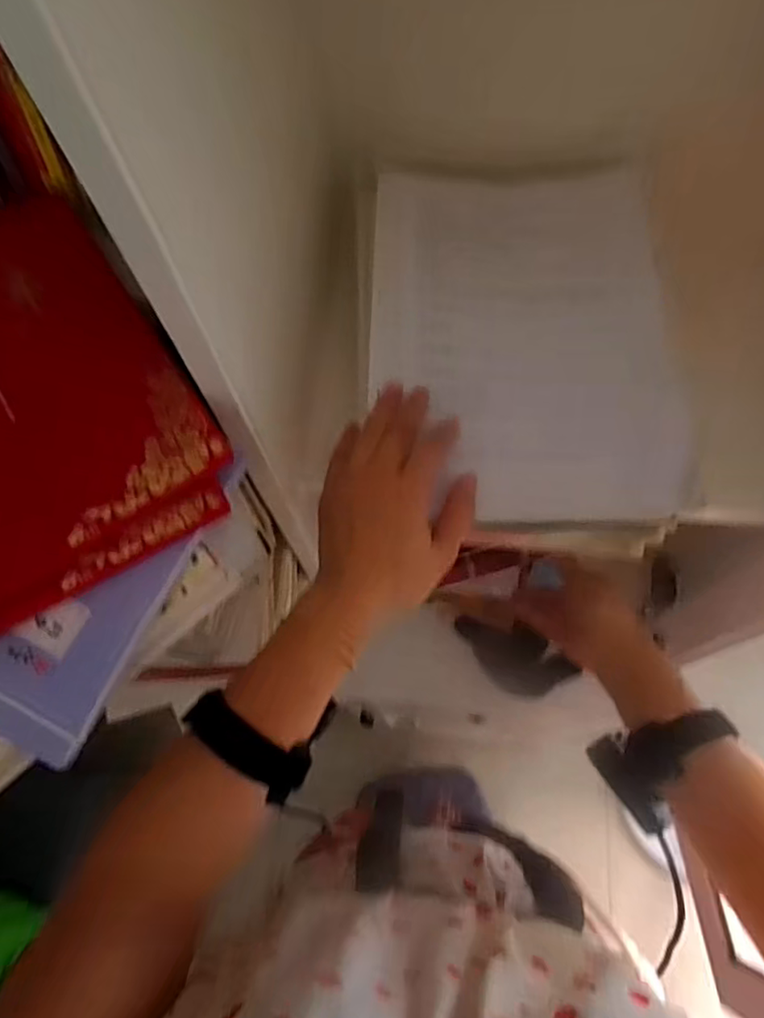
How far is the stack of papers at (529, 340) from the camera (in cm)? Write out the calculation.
Edge pixels: (537, 180), (537, 547)
True size: about 26.4 cm
Apparent size = 547 - 180 = 367 px
Focal length: about 580 px
Depth = focal length * true size / apparent size = 580 * 26.4 / 367 = 41.7 cm
